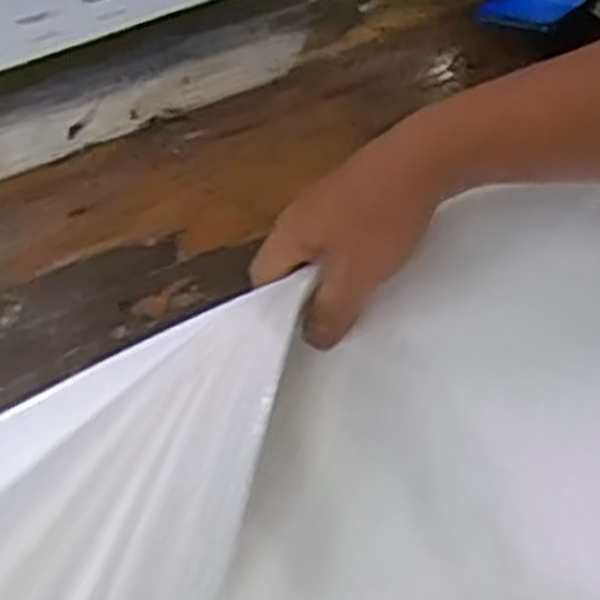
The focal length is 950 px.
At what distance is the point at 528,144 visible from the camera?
1.284 feet

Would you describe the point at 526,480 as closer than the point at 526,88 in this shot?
No

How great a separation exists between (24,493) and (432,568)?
0.176 m

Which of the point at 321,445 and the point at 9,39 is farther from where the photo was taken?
the point at 9,39

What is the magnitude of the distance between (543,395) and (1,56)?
571 millimetres

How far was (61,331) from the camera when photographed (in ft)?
2.104

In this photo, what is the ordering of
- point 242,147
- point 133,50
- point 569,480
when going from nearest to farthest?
point 569,480
point 242,147
point 133,50

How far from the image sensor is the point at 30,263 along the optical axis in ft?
2.221

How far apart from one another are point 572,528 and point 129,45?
1.856 feet

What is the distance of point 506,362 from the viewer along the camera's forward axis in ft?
1.569

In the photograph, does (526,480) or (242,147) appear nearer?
(526,480)

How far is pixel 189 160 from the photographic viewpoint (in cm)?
71.9

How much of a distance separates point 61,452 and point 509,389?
0.691 ft

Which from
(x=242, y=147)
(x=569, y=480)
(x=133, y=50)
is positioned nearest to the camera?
(x=569, y=480)

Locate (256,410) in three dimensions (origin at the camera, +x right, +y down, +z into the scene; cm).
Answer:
(-1.9, 5.0, 45.4)

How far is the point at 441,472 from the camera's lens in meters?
0.456

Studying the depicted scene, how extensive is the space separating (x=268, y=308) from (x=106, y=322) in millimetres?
196

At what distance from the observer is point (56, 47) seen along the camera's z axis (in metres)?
0.824

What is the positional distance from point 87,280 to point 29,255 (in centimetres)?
5.1

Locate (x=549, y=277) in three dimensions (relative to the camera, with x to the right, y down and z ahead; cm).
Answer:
(13.3, -1.2, 49.8)

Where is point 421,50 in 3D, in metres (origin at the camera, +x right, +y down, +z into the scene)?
(0.101, -0.208, 0.768)

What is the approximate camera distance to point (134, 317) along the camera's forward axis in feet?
2.098

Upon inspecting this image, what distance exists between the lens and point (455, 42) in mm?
765
